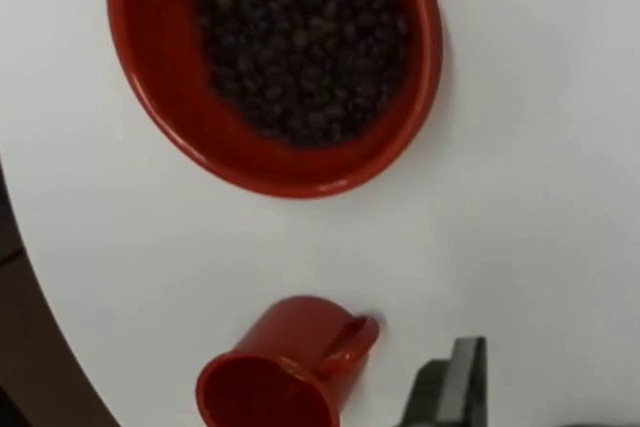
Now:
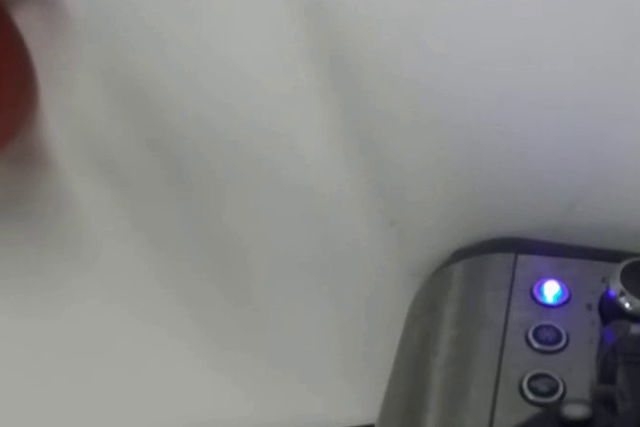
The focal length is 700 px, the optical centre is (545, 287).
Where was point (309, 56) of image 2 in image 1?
[500, 355]
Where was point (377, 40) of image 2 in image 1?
[531, 350]
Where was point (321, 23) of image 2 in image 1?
[507, 343]
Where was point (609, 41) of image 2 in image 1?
[635, 352]
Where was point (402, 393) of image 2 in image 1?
out of view
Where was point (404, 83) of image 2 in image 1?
[542, 366]
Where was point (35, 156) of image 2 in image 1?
[362, 391]
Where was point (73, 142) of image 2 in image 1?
[382, 386]
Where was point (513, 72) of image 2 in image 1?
[591, 363]
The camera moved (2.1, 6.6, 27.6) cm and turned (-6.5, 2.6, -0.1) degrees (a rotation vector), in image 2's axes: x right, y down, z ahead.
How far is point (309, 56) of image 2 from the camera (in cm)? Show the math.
Match in image 1: (500, 355)
Lens distortion: small
Without the rotation = (500, 355) rotated by (6.5, -2.6, 0.1) degrees = (468, 275)
Shift in y = 275 - 56 = 219 px
Pixels from centre = 275 - 287 = -12 px
Depth = (focal length · move down - pixels from centre · move ahead) / shift = (700 · 6.6 - (-12) · 27.6) / 219 = (4620 - (-331.2)) / 219 = 4951.2 / 219 = 22.6 cm
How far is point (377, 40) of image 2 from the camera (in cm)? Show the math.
Match in image 1: (531, 350)
Lens distortion: small
Without the rotation = (531, 350) rotated by (6.5, -2.6, 0.1) degrees = (499, 270)
Shift in y = 270 - 40 = 230 px
Pixels from centre = 270 - 287 = -17 px
Depth = (focal length · move down - pixels from centre · move ahead) / shift = (700 · 6.6 - (-17) · 27.6) / 230 = (4620 - (-469.2)) / 230 = 5089.2 / 230 = 22.1 cm
